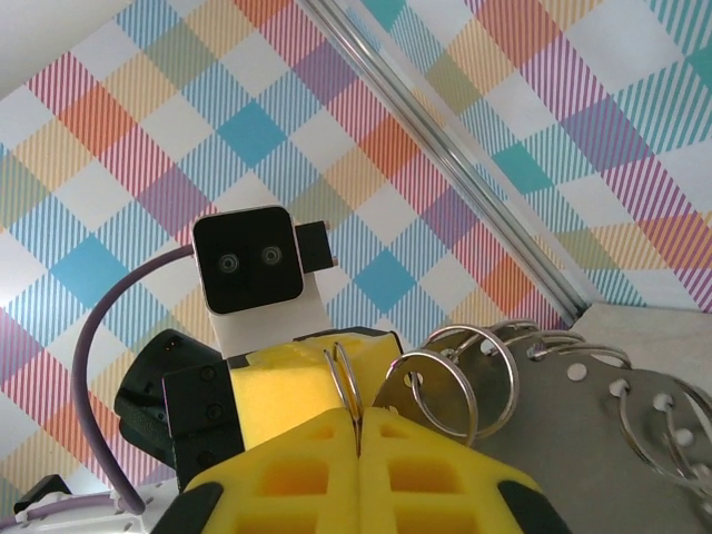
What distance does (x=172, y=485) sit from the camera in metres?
0.315

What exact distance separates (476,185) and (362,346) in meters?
0.749

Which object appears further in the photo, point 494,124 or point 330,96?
point 330,96

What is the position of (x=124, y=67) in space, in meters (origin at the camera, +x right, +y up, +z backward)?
(-0.375, 0.333, -0.716)

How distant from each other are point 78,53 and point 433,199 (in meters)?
0.646

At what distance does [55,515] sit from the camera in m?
0.324

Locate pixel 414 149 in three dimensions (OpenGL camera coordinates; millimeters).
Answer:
(118, 221, -813)

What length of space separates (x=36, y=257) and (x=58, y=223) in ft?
0.209

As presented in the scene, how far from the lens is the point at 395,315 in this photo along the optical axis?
2.629ft

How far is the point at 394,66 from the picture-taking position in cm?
76.2

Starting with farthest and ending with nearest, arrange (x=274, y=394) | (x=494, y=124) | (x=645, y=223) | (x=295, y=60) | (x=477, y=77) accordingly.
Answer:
1. (x=295, y=60)
2. (x=494, y=124)
3. (x=477, y=77)
4. (x=645, y=223)
5. (x=274, y=394)

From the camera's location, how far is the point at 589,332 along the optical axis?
75.2 centimetres

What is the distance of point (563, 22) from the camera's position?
1.528 ft

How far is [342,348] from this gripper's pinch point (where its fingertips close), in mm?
23

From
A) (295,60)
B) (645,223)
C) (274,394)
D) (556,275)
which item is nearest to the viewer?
(274,394)

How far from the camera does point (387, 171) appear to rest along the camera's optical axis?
803mm

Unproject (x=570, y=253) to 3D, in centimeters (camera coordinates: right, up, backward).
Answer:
(38.7, 2.7, -76.8)

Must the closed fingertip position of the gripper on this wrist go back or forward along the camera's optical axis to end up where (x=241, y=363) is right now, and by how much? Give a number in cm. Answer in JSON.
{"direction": "forward", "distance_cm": 4.1}

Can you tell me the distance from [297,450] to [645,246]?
68.9cm

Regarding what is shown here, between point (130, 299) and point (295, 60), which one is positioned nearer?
point (130, 299)

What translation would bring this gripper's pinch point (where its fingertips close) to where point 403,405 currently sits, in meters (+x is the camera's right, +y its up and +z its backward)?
(0.012, 0.000, -0.018)

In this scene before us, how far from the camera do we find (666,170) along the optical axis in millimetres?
500

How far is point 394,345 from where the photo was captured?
13.2 centimetres

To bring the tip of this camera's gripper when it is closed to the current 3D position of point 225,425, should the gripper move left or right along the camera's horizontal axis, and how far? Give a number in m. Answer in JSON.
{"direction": "left", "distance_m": 0.049}

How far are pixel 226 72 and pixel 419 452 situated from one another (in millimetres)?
802

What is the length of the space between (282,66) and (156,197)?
0.316m
